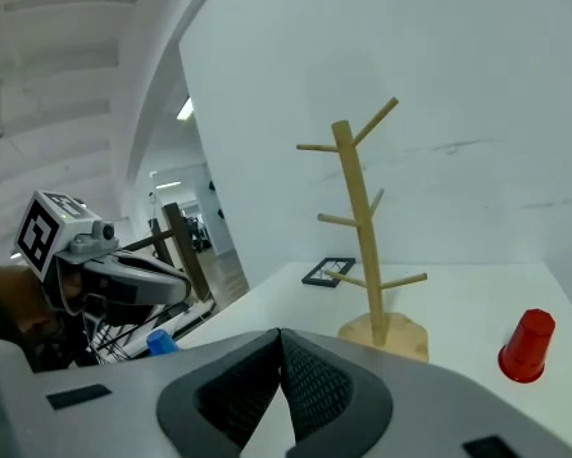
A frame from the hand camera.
need distance the spot at pixel column 290, row 114 to the tree at pixel column 359, row 222
Measure in cm. Just the number.

50.9

Need to know if the tree at pixel column 359, row 222 is further from the camera than the spot at pixel column 110, row 171.

no

Which of these two is further from the camera: the spot at pixel column 164, row 157, the spot at pixel column 463, row 232?

spot at pixel column 164, row 157

The spot at pixel column 290, row 114 — depth in cm? Just the number.

58.1

distance from the spot at pixel column 266, row 258 to the spot at pixel column 110, row 171 in cm? Just the number.

458.5

